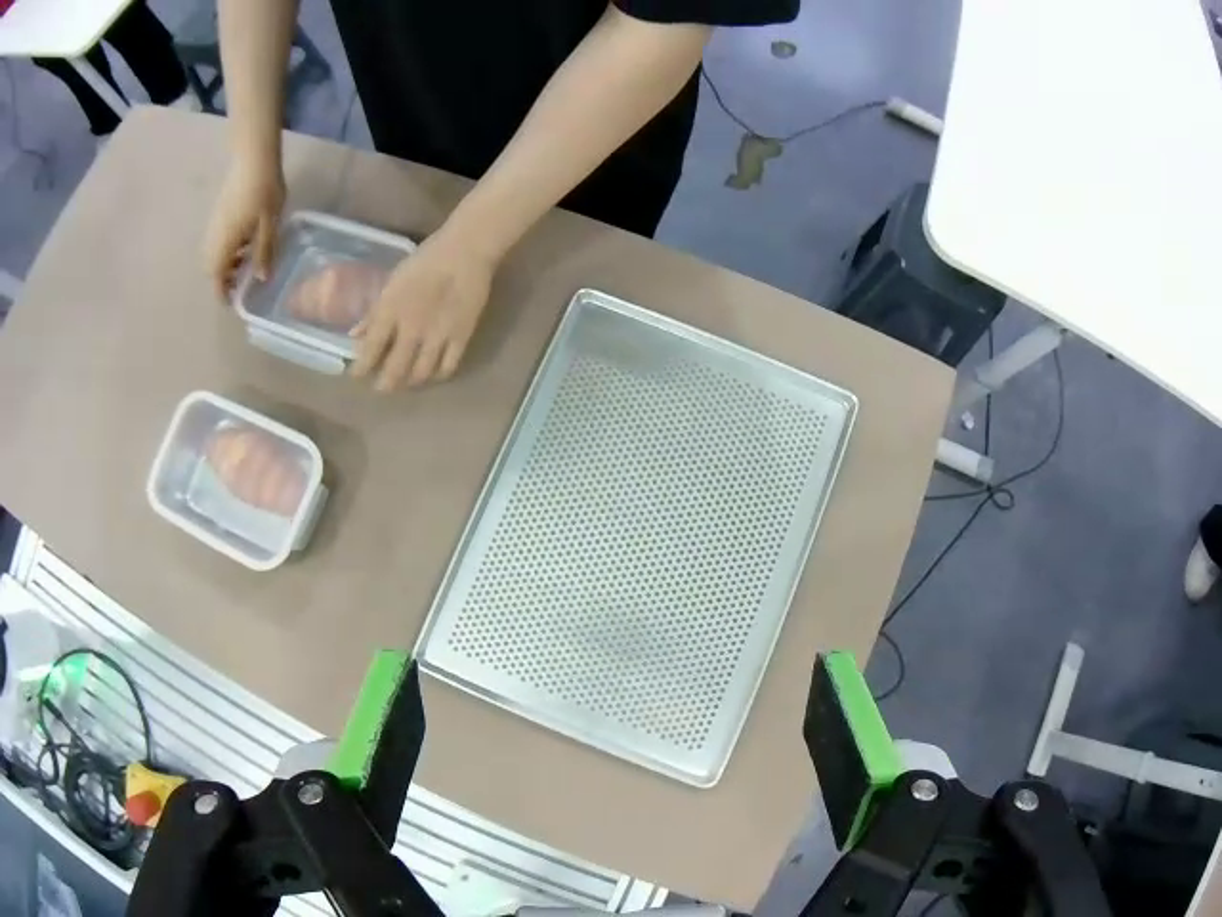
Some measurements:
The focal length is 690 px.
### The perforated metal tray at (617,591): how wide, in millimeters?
308 millimeters

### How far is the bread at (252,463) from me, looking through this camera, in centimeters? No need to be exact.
62 centimeters

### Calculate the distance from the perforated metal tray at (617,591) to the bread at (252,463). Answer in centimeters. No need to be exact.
38 centimeters

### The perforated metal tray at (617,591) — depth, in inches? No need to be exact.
25 inches

